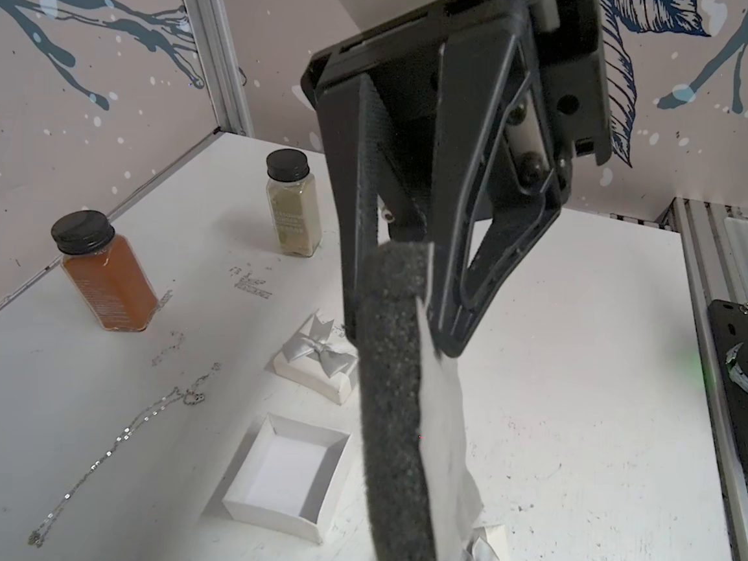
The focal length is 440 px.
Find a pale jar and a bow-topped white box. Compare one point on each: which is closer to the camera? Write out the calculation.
Pale jar: pixel (293, 204), depth ≈ 47.2 cm
Bow-topped white box: pixel (314, 355), depth ≈ 40.5 cm
Comparison: 40.5 < 47.2
Closer: bow-topped white box
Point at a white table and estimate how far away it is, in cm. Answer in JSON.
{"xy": [580, 359], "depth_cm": 44.8}
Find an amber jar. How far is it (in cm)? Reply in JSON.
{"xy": [105, 271], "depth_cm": 38.2}
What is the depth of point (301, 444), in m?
0.37
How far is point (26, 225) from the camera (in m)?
0.49
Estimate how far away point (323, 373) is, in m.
0.39
